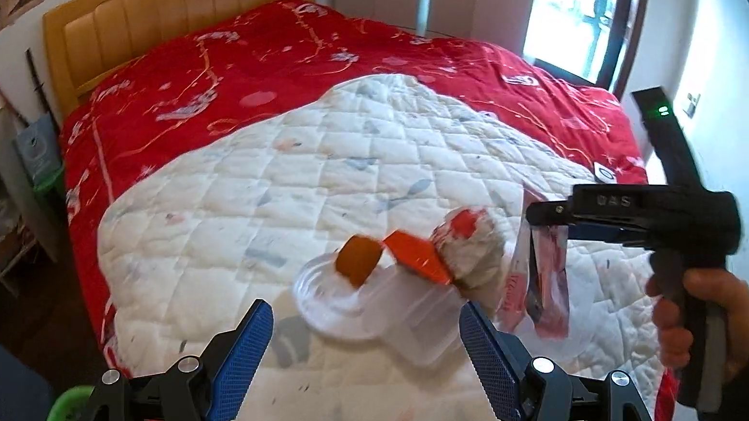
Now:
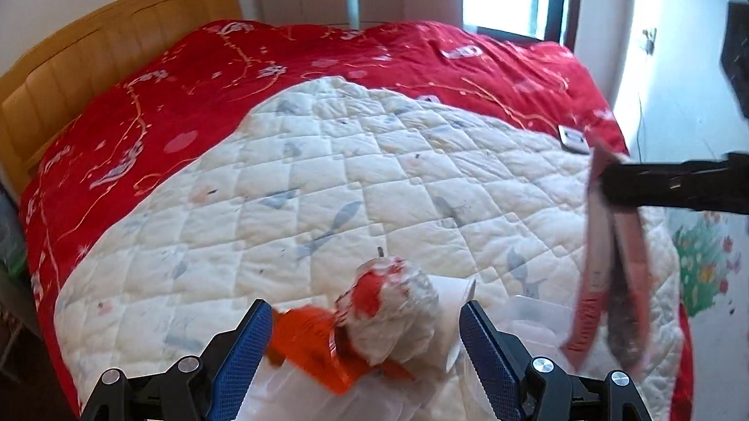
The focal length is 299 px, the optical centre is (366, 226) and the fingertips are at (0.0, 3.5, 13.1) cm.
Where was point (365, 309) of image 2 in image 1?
[462, 232]
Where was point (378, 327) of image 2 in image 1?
[469, 247]
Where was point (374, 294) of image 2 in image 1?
[471, 222]
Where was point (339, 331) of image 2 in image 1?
[436, 250]
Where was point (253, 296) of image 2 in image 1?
[335, 232]
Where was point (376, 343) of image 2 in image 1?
[465, 259]
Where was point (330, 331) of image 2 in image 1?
[426, 251]
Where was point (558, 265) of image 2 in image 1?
[581, 259]
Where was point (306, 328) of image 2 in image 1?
[401, 249]
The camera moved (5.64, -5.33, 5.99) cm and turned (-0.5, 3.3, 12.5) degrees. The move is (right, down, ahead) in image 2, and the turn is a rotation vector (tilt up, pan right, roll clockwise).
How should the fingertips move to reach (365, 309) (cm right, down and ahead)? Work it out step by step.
Match in image 1: (462, 232)
Lens distortion: small
Corrected for the turn = (462, 232) rotated by (0.5, -3.3, -12.5) degrees = (442, 211)
Parallax in y = 211 - 309 = -98 px
Pixels from centre = 211 - 226 = -15 px
Depth = (focal length * move down - pixels from centre * move ahead) / parallax = (299 * (-5.33) - (-15) * 5.99) / (-98) = (-1593.67 - (-89.85)) / (-98) = -1503.82 / (-98) = 15.3 cm
Right of the camera ≈ -0.1 cm
Down from the camera ≈ 4.4 cm
From the fingertips = (right, down, depth) - fingertips = (-0.1, 4.4, 15.3) - (0.0, 3.5, 13.1) = (-0.1, 0.9, 2.2) cm
Between the fingers? no
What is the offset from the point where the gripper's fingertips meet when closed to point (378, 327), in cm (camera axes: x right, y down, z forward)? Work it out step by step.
Match in image 1: (469, 247)
Lens distortion: small
Corrected for the turn = (469, 247) rotated by (0.5, -3.3, -12.5) degrees = (452, 224)
Parallax in y = 224 - 327 = -103 px
Pixels from centre = 224 - 226 = -2 px
Depth = (focal length * move down - pixels from centre * move ahead) / parallax = (299 * (-5.33) - (-2) * 5.99) / (-103) = (-1593.67 - (-11.98)) / (-103) = -1581.69 / (-103) = 15.4 cm
Right of the camera ≈ 0.6 cm
Down from the camera ≈ 5.4 cm
From the fingertips = (right, down, depth) - fingertips = (0.6, 5.4, 15.4) - (0.0, 3.5, 13.1) = (0.6, 1.9, 2.3) cm
Between the fingers? no
